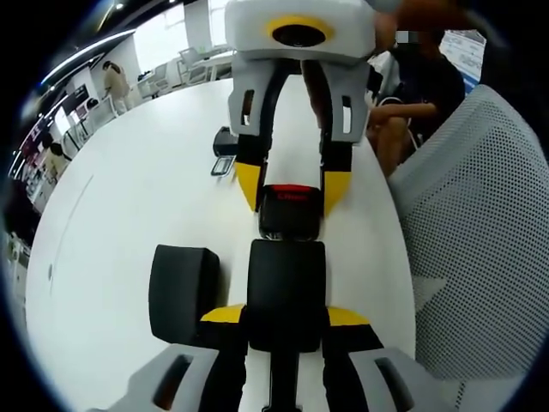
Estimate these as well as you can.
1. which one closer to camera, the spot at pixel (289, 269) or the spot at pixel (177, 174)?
Pretty sure it's the spot at pixel (289, 269).
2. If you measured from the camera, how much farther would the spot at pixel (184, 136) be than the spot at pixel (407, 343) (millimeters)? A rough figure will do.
Looks like 143 millimeters.
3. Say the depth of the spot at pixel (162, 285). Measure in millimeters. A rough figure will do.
Close to 105 millimeters.
